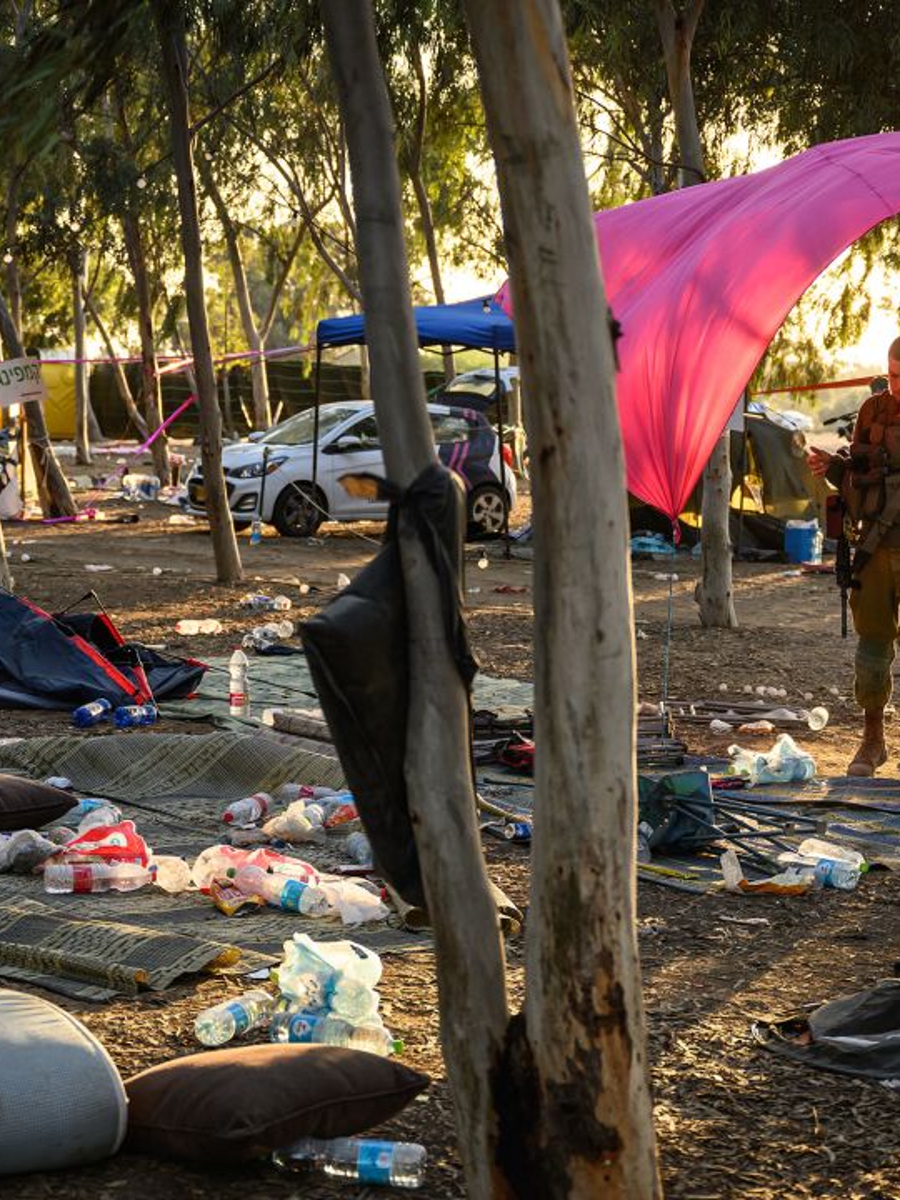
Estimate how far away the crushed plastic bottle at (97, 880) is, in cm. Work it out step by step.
Endpoints: (42, 879), (152, 876)
True size ≈ 37.0 cm
Size in the image = √((152 − 42)² + (879 − 876)²) = 110 px
Focal length ≈ 1750 px
Distance = focal length × true size ÷ size in the image = 1750 × 37.0 ÷ 110 = 588.6 cm
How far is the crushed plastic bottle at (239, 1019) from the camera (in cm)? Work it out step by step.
Endpoints: (194, 1038), (275, 999)
True size ≈ 23.1 cm
Size in the image = √((275 − 194)² + (1038 − 999)²) = 90 px
Distance = focal length × true size ÷ size in the image = 1750 × 23.1 ÷ 90 = 449.2 cm
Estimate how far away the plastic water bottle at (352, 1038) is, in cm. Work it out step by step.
Endpoints: (320, 1026), (394, 1042)
True size ≈ 19.2 cm
Size in the image = √((394 − 320)² + (1042 − 1026)²) = 76 px
Distance = focal length × true size ÷ size in the image = 1750 × 19.2 ÷ 76 = 442.1 cm
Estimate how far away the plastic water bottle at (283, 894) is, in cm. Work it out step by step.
Endpoints: (233, 878), (332, 906)
True size ≈ 33.7 cm
Size in the image = √((332 − 233)² + (906 − 878)²) = 103 px
Distance = focal length × true size ÷ size in the image = 1750 × 33.7 ÷ 103 = 572.6 cm
